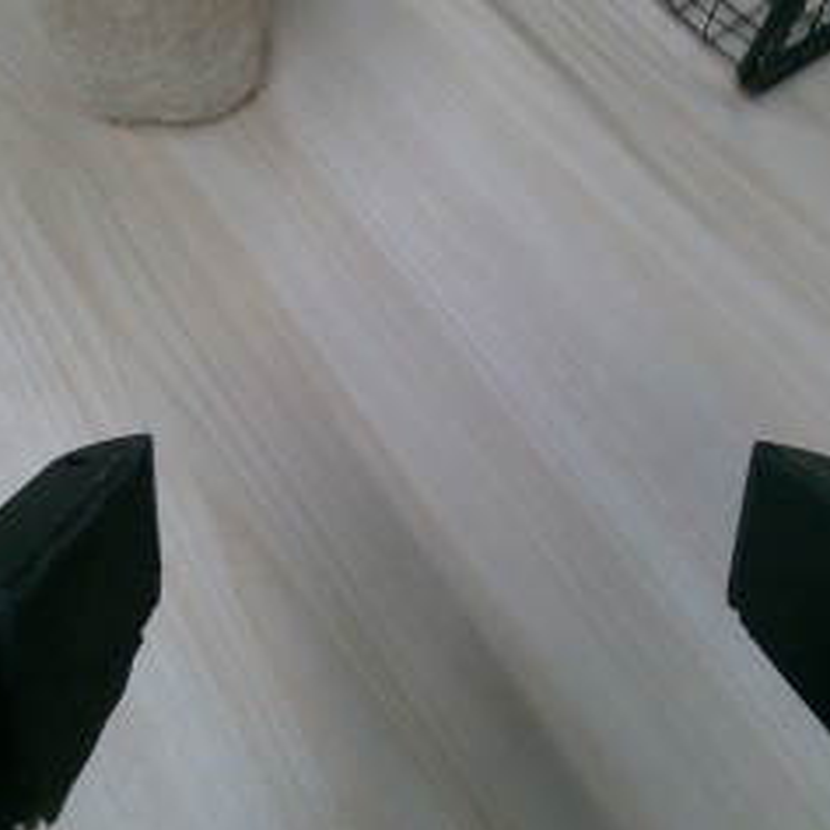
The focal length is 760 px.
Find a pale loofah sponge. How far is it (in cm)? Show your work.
Position in the image: (162, 57)
Endpoints: (61, 61), (260, 61)
Apparent span = 260 − 61 = 199 px
Actual span ≈ 5.0 cm
Depth = focal length × actual span / apparent span = 760 × 5.0 / 199 = 19.1 cm
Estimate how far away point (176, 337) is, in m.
0.188
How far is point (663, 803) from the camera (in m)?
0.152
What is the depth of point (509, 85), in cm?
20.6
